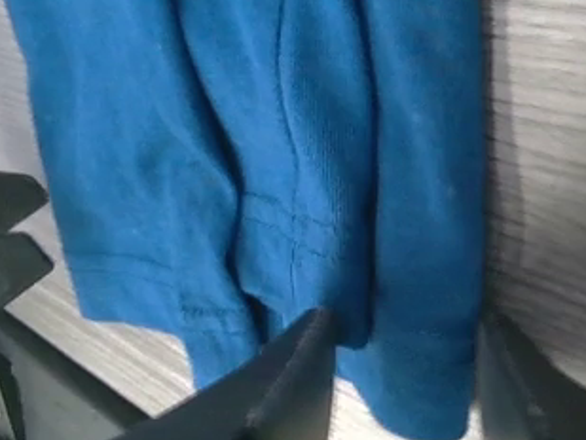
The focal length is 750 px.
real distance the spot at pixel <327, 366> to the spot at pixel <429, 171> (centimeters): 4.1
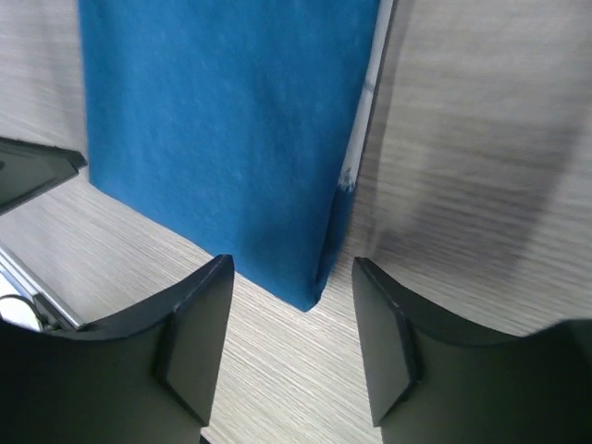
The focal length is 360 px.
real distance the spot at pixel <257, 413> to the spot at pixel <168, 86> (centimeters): 21.4
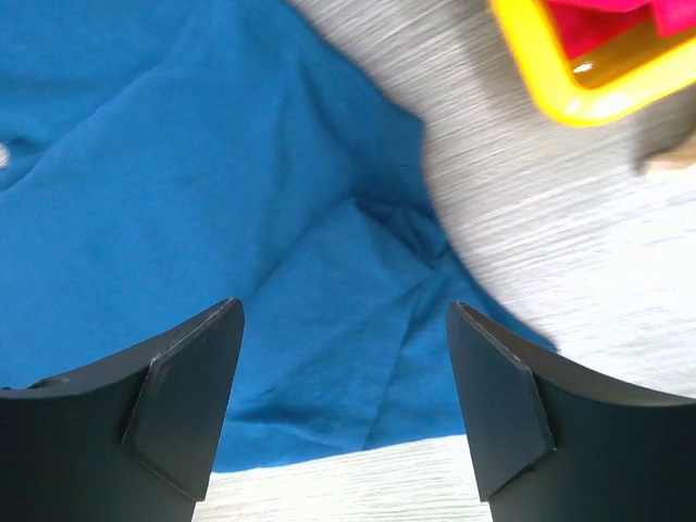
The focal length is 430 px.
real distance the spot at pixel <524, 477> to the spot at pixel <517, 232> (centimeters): 15.5
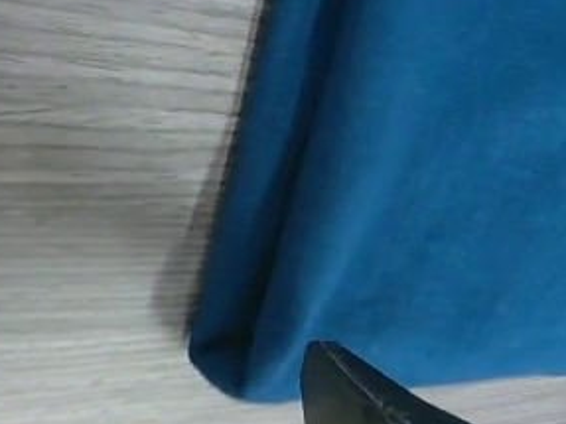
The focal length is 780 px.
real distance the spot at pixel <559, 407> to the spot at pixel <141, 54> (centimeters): 22.8
